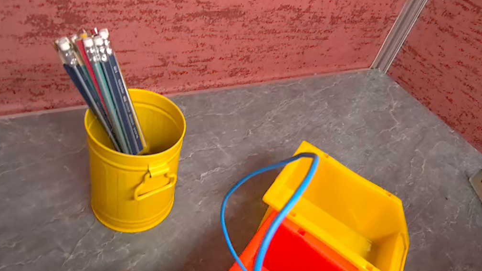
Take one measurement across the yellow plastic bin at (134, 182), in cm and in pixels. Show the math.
Physical span ≈ 8.2 cm
Edges: (90, 164), (179, 157)
Apparent span = √((179 − 90)² + (164 − 157)²) = 89 px
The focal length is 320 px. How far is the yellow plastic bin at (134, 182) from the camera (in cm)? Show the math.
Depth = focal length × physical span ÷ apparent span = 320 × 8.2 ÷ 89 = 29.5 cm
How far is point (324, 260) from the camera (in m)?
0.316
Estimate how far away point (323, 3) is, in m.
0.644
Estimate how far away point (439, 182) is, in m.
0.587
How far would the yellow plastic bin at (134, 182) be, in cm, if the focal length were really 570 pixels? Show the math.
Depth = focal length × physical span ÷ apparent span = 570 × 8.2 ÷ 89 = 52.5 cm
